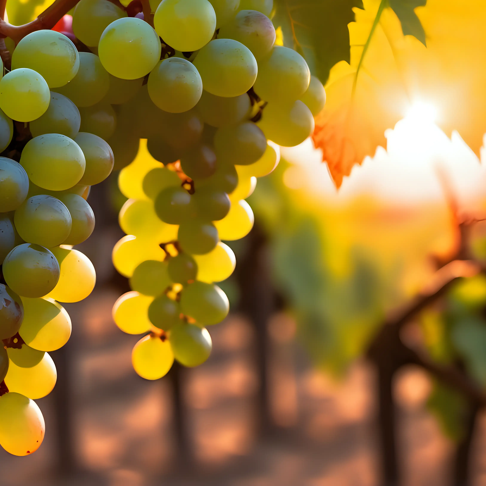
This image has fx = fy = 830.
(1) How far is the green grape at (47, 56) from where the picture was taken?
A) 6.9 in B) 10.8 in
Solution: B
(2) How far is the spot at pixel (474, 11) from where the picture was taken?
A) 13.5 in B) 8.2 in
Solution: A
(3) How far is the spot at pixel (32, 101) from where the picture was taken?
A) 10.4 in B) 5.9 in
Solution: A
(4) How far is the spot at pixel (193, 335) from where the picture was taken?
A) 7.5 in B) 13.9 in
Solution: B
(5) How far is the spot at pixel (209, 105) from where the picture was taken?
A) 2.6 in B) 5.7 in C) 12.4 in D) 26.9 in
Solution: C
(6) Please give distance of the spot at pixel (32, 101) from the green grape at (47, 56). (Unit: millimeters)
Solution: 19 mm
